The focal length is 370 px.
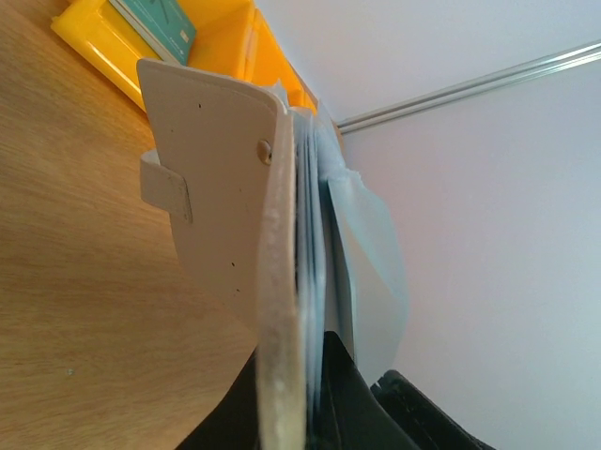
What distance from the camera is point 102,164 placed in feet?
0.873

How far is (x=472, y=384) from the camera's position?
0.704 meters

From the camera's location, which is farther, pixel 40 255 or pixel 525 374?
pixel 525 374

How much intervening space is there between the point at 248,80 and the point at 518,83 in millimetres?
733

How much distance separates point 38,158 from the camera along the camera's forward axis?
224mm

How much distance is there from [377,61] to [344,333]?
747mm

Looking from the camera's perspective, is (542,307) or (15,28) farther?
(542,307)

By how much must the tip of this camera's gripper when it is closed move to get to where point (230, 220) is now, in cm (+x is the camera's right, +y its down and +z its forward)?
(-2.5, -3.4, 3.7)

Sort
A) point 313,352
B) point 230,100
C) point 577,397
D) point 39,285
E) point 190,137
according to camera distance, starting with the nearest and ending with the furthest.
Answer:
point 313,352, point 230,100, point 190,137, point 39,285, point 577,397

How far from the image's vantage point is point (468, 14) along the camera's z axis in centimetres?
64.5

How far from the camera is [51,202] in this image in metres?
0.226

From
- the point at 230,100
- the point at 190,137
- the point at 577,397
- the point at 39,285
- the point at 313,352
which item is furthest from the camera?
the point at 577,397

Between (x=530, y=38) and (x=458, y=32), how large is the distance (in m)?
0.157

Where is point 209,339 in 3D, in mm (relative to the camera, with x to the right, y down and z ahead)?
(-80, 107, 333)

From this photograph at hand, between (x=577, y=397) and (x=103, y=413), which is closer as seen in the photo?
(x=103, y=413)

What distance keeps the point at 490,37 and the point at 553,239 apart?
410 millimetres

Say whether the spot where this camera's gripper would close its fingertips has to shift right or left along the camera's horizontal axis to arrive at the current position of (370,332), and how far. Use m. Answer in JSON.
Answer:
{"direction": "right", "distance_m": 0.020}

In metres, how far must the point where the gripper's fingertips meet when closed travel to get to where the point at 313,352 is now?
0.024

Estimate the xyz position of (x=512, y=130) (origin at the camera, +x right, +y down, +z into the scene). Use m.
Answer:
(0.461, -0.197, 0.784)

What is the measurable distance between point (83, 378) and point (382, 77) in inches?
30.30

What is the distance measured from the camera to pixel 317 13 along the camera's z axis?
61.8 cm

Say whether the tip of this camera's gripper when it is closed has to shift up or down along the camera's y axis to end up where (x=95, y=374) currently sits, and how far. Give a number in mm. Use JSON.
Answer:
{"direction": "down", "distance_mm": 63}

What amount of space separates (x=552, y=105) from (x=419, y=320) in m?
0.529

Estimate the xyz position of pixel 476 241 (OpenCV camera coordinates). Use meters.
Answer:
(0.373, 0.040, 0.761)

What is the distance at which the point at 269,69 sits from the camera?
0.425 metres

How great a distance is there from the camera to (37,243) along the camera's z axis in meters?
0.214

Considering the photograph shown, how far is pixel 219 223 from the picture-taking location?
0.140m
